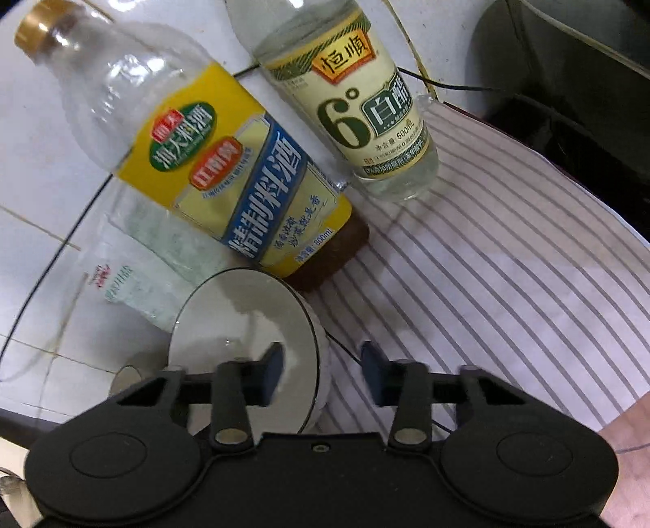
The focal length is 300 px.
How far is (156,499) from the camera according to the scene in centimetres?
3.4

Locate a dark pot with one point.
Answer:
(569, 73)

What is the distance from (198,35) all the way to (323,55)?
0.088 metres

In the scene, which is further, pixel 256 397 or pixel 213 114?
pixel 213 114

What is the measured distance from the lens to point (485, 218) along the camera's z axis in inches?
6.95

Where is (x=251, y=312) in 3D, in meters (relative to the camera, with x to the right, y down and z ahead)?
(-0.044, 0.023, 0.195)

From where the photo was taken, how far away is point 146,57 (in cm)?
9.8

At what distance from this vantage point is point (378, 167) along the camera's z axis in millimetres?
185

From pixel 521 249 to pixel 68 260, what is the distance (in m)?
0.340

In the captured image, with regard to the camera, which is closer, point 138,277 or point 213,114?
point 213,114

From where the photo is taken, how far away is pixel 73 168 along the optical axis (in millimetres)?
149

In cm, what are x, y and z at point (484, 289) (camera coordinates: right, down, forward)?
(10.2, 0.7, 16.4)

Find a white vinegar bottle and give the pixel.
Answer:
(358,110)

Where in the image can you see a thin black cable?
(345, 349)

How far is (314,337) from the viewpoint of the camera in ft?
0.496

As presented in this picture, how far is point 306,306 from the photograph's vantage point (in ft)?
0.530

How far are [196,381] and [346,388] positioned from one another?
5.08 inches

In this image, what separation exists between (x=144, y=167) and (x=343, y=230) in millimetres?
131

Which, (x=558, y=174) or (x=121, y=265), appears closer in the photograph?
(x=558, y=174)

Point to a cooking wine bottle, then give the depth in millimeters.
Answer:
(228,179), 145 millimeters

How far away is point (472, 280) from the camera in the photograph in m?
0.170
